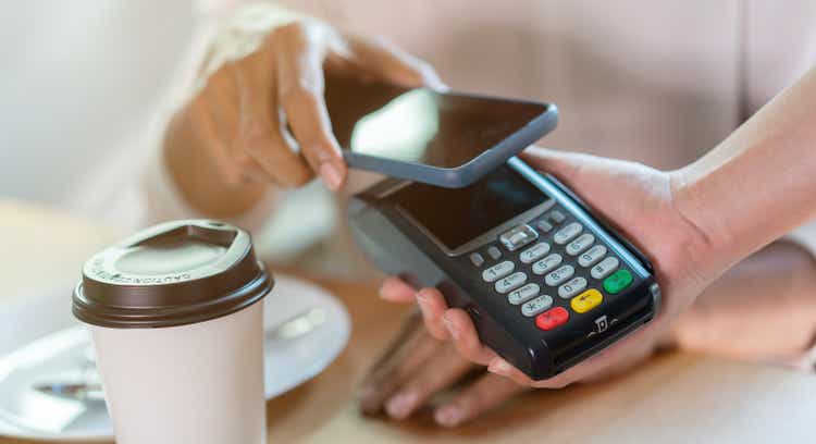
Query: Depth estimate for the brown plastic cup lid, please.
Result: About 626 mm from the camera.
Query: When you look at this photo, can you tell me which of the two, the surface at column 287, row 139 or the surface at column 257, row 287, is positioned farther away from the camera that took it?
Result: The surface at column 287, row 139 is the farther one.
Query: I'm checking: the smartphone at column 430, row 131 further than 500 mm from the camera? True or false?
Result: True.
